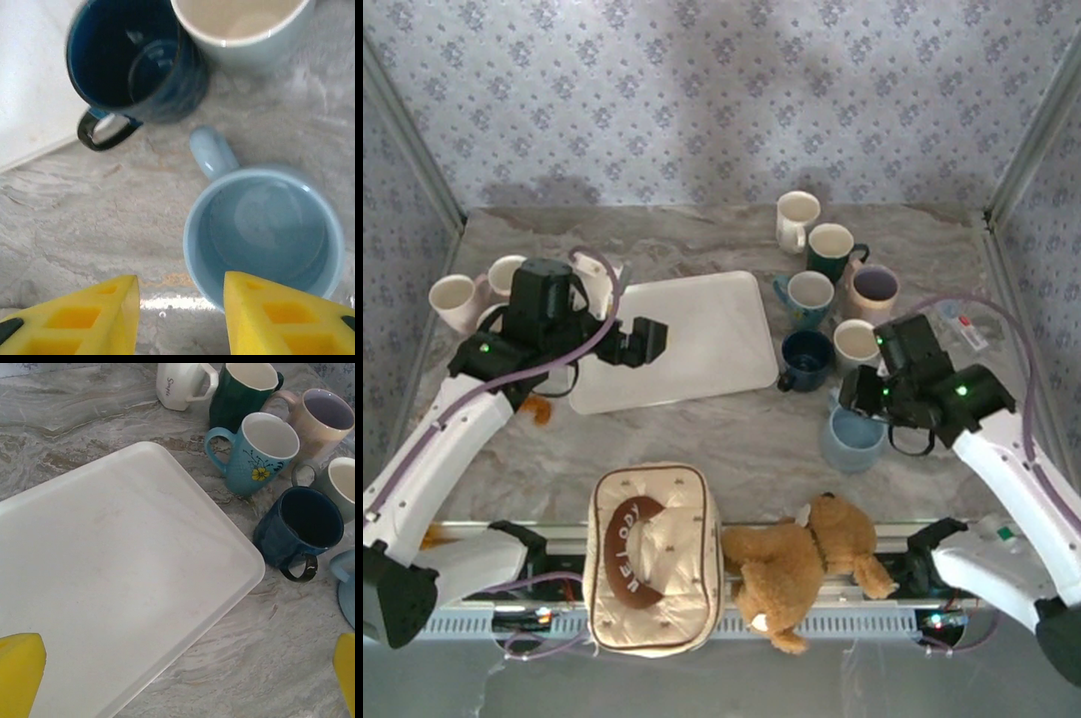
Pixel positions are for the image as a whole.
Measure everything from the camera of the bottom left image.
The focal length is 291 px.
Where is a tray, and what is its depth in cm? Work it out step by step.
Location: (93, 578)
Edge pixels: (8, 498), (163, 669)
Size in the image = sqrt((163 - 8)^2 + (669 - 498)^2) = 231 px
Actual size ≈ 27.3 cm
Distance = focal length * actual size / size in the image = 291 * 27.3 / 231 = 34.4 cm
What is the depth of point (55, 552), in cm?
34.4
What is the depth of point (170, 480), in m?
0.43
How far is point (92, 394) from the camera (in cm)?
47.7
